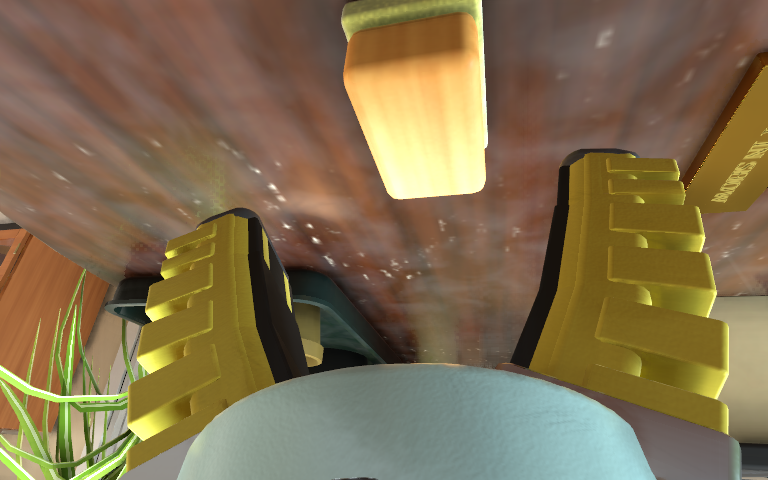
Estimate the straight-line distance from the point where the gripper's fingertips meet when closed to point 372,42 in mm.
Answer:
73

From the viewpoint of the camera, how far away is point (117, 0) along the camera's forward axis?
0.536ft

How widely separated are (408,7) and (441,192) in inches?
3.00

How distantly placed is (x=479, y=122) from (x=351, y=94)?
0.157ft

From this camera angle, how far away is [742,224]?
0.894 feet

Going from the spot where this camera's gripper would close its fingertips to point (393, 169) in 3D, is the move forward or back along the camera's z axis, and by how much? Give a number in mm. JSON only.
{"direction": "forward", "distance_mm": 62}

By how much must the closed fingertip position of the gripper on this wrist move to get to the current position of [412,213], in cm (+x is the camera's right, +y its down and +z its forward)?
(1.2, -1.8, 16.7)

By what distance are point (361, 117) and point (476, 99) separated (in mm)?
41

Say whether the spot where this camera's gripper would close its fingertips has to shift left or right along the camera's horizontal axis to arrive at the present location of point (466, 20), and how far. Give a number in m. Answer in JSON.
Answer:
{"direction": "right", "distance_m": 0.020}

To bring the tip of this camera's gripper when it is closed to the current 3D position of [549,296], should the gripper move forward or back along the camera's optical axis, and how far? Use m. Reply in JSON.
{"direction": "back", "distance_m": 0.044}

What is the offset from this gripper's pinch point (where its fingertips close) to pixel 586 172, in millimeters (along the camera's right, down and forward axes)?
(39, -16, -21)

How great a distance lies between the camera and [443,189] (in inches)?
7.50

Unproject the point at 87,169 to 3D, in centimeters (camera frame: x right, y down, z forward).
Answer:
(-18.3, -4.3, 26.3)

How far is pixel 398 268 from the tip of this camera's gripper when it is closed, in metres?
0.25

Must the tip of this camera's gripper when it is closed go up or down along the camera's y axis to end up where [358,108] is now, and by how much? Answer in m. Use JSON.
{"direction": "up", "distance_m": 0.047}

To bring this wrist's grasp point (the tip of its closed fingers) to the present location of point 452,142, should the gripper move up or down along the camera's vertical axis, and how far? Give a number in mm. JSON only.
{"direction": "up", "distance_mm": 38}

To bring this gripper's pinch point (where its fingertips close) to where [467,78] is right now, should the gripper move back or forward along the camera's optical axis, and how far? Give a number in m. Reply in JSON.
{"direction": "forward", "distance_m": 0.019}

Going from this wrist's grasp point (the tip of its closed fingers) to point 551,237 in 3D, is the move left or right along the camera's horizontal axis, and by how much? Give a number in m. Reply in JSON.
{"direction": "right", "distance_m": 0.027}

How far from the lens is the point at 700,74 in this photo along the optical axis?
176 millimetres

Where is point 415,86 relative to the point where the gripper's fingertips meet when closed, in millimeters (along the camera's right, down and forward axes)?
(3, -51, 22)
